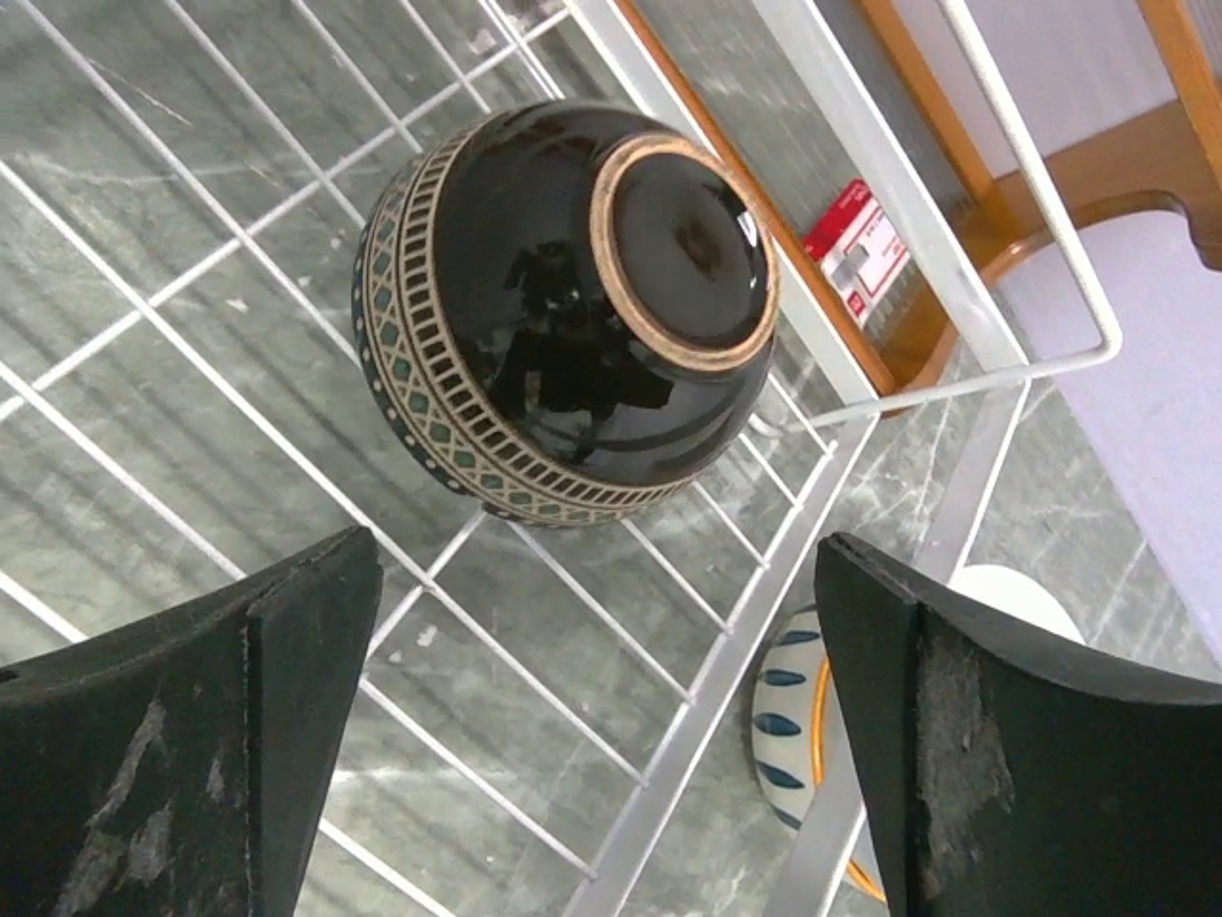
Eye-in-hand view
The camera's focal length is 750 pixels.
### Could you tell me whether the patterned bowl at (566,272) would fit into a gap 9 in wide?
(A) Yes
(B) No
A

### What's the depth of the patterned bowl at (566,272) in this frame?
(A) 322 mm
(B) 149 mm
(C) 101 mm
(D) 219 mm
B

